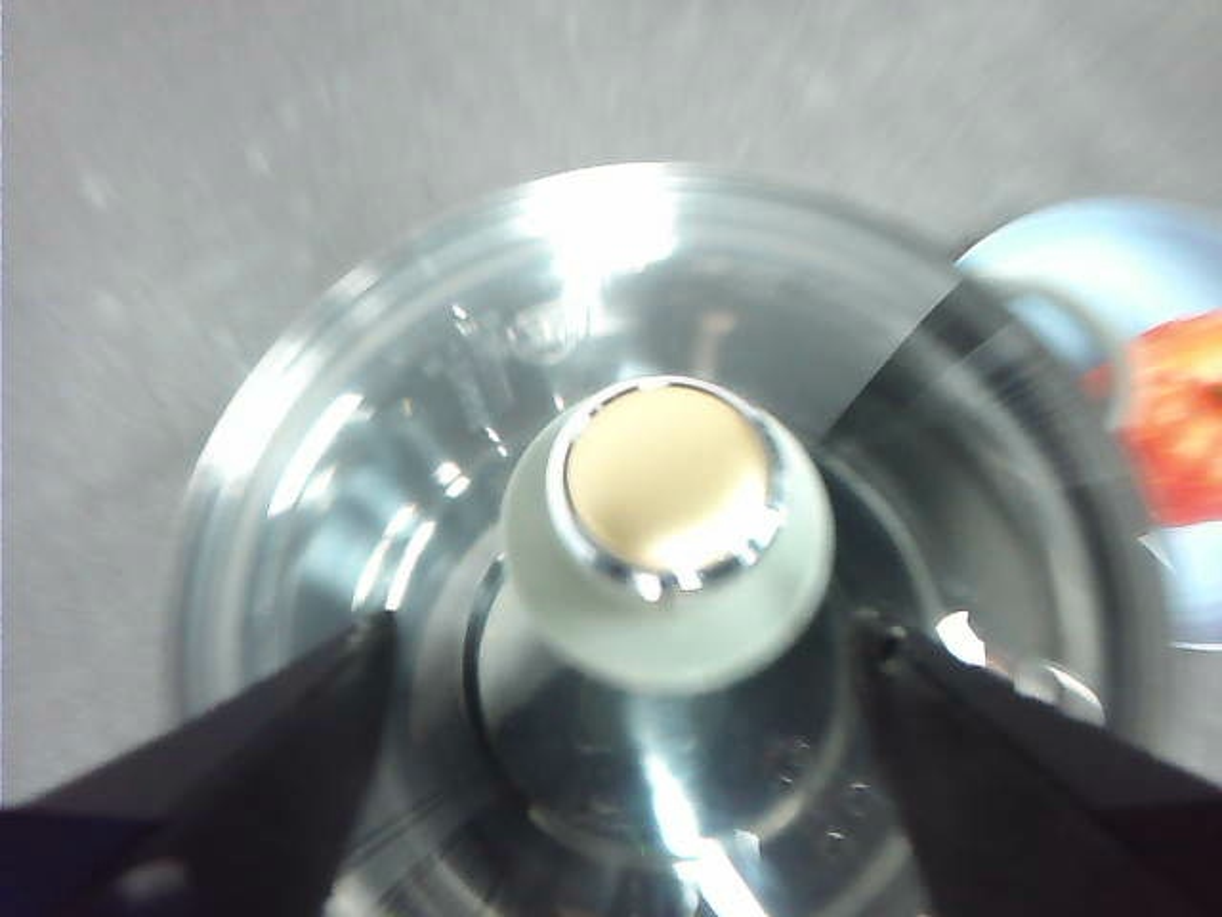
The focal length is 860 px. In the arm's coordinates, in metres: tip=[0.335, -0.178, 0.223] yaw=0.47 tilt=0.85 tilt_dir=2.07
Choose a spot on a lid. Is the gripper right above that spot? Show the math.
Lid: pixel (545, 784)
Where the gripper would land: (635, 703)
Error right in the image: about -0.036 m
Error up in the image: about 0.005 m, ignoring height (the point only appears below the landing spot because of the viewpoint)
Image right, in the arm's axes = (cos(yaw), sin(yaw)) = (cos(0.47), sin(0.47)) = (0.892, 0.453)
Image up, in the arm's axes = (-sin(yaw), cos(yaw)) = (-0.453, 0.892)
Move = error right * image right + error up * image up = -0.036 * (0.892, 0.453) + 0.005 * (-0.453, 0.892) = (-0.034, -0.012) m
New position = tip + move = (0.335, -0.178) + (-0.034, -0.012) = (0.301, -0.190) m
Length of the move = sqrt((-0.034)^2 + (-0.012)^2) = 0.036 m
Lined up (within 0.02 m)? 0.036 >= 0.02, so no
